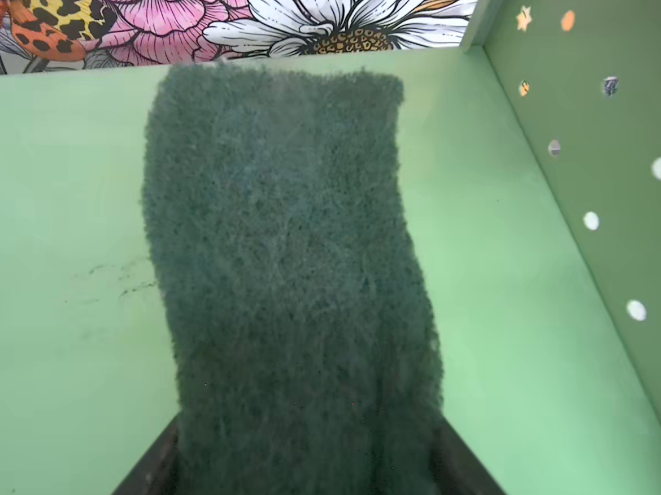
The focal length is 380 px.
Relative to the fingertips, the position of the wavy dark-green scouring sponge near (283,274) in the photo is higher.
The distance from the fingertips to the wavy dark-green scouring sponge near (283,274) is 0.040 metres.
